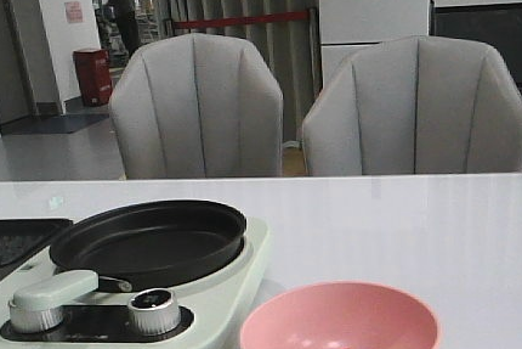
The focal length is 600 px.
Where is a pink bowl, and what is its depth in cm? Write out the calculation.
Pixel: (327, 322)
Opposite edges: (242, 348), (436, 320)
Size in the image = sqrt((436 - 242)^2 + (348 - 320)^2) = 196 px
True size ≈ 13.2 cm
Distance from the camera = focal length * true size / size in the image = 600 * 13.2 / 196 = 40.4 cm
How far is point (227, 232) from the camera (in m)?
0.558
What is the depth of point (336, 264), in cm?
62.9
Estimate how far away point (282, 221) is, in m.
0.751
